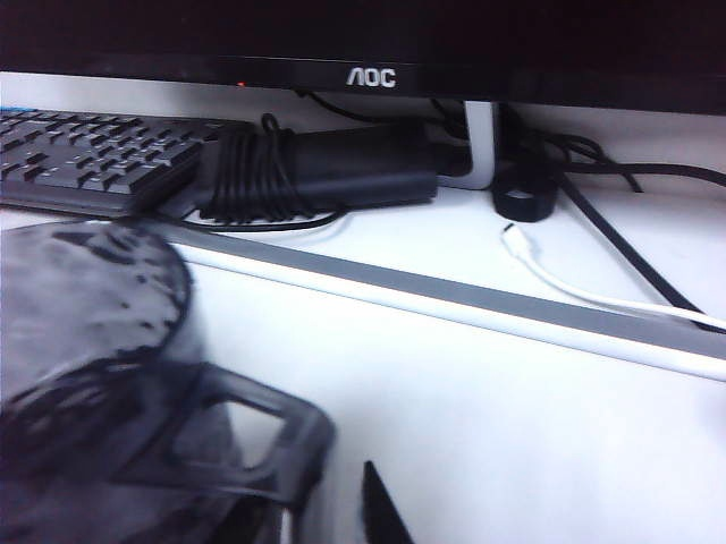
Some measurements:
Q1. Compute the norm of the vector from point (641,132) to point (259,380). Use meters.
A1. 0.265 m

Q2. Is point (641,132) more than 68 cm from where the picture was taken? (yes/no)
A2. No

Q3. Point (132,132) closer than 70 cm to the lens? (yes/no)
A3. Yes

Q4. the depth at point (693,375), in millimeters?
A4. 203 mm

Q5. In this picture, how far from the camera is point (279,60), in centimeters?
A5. 25.3 cm

